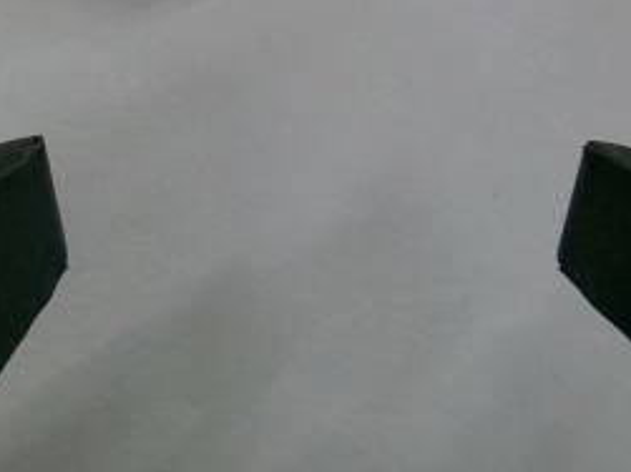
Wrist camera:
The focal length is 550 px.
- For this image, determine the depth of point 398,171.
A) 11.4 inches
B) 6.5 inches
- B)
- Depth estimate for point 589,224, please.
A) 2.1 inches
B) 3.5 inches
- B)
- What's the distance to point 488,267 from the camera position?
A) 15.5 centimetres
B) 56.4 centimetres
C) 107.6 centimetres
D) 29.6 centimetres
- A)
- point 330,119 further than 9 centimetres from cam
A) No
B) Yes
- B)
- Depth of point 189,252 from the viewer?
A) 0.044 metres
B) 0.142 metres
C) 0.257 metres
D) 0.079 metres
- B)
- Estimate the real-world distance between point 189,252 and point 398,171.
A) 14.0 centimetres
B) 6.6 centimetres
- B)
